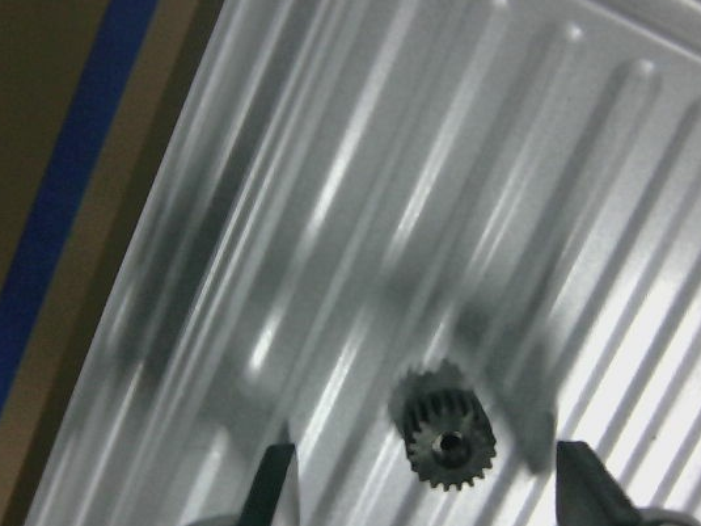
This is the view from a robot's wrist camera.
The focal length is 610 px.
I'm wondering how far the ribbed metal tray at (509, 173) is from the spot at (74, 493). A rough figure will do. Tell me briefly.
Best guess: 5 in.
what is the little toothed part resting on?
It's sitting on the silver surface, between the gripper fingertips.
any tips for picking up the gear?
grip gently across its sides, keep it level
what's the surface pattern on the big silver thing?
parallel raised ribs
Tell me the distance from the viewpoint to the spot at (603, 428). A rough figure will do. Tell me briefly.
Around 6 in.
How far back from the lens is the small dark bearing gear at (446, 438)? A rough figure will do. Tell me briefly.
Looks like 6 in.
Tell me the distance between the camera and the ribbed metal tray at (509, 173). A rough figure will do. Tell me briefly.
6 in.
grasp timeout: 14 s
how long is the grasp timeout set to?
The grasp timeout is 14 s.
